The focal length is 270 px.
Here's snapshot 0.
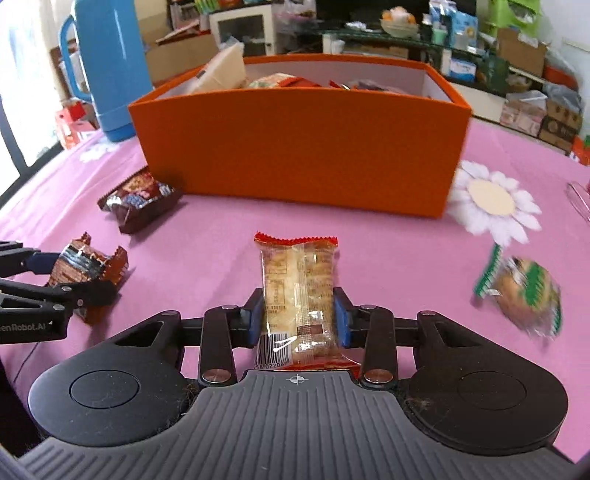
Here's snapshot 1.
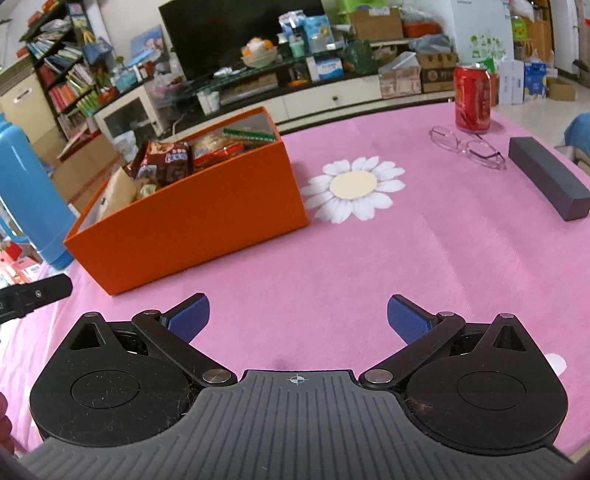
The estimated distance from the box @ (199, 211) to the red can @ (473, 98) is 41.7 cm.
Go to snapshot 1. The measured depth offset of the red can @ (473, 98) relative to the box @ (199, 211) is 7.3 cm.
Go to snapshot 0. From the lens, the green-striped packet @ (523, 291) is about 13.7 cm away.
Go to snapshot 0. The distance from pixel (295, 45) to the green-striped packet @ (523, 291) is 180.9 cm.
